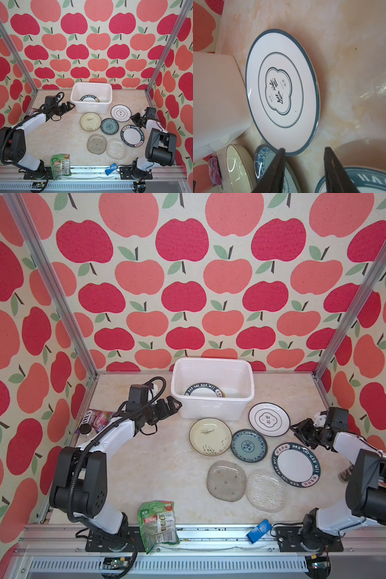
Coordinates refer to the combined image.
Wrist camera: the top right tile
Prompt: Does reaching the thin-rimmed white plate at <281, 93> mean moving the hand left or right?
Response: left

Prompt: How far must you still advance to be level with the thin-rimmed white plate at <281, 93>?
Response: 4.3 inches

